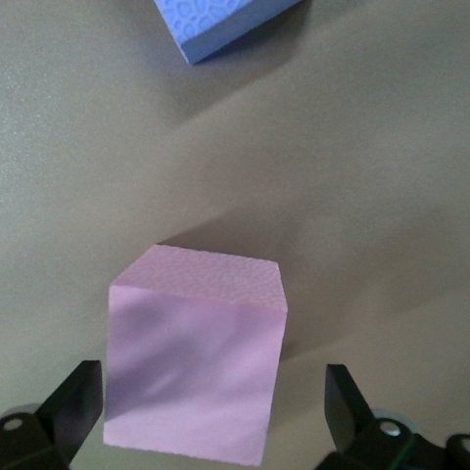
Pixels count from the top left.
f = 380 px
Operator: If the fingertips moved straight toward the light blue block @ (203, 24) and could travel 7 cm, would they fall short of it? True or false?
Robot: True
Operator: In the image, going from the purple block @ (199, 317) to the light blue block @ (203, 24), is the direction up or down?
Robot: Up
